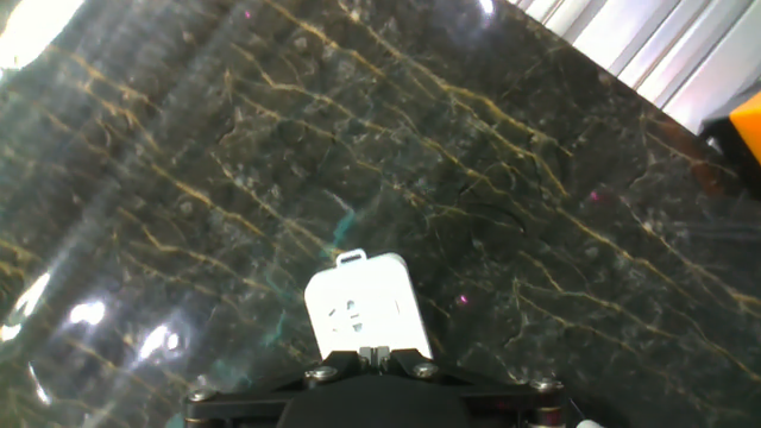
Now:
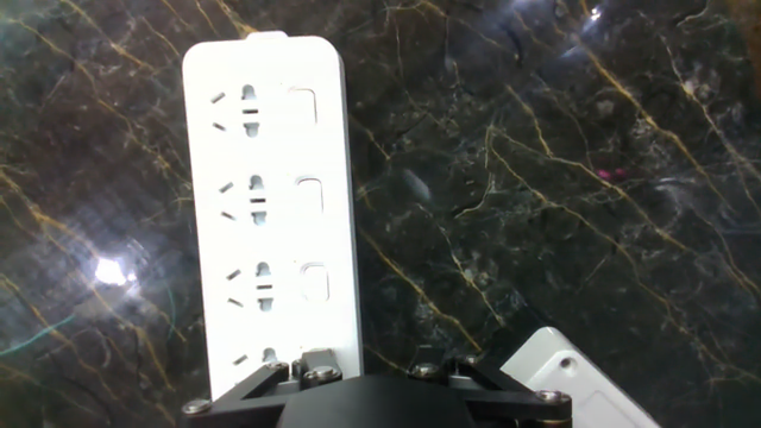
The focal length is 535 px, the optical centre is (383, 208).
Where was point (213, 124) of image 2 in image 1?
[332, 330]
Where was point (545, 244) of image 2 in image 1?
[571, 352]
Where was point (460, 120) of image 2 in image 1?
[493, 280]
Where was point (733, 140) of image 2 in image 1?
[687, 256]
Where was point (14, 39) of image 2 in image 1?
[177, 290]
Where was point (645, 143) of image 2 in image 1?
[626, 271]
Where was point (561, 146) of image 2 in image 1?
[567, 284]
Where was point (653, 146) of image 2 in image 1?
[632, 271]
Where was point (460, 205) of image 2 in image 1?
[506, 337]
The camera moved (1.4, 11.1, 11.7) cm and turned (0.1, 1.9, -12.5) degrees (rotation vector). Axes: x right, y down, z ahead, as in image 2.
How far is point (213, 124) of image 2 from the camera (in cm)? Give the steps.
In image 1: (332, 330)
Lens distortion: small
Corrected for the turn = (332, 330) rotated by (-0.1, -1.9, 12.5) degrees = (289, 316)
Disparity in y = 316 − 124 = 192 px
Pixels from centre = 316 − 208 = 108 px
Depth = (focal length × move down − pixels from centre × move ahead) ÷ disparity = (535 × 11.1 − 108 × 11.7) ÷ 192 = (5938.5 − 1263.6) ÷ 192 = 4674.9 ÷ 192 = 24.3 cm
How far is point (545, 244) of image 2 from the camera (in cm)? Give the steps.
In image 1: (571, 352)
Lens distortion: small
Corrected for the turn = (571, 352) rotated by (-0.1, -1.9, 12.5) degrees = (516, 387)
Disparity in y = 387 − 244 = 143 px
Pixels from centre = 387 − 208 = 179 px
Depth = (focal length × move down − pixels from centre × move ahead) ÷ disparity = (535 × 11.1 − 179 × 11.7) ÷ 143 = (5938.5 − 2094.3) ÷ 143 = 3844.2 ÷ 143 = 26.9 cm
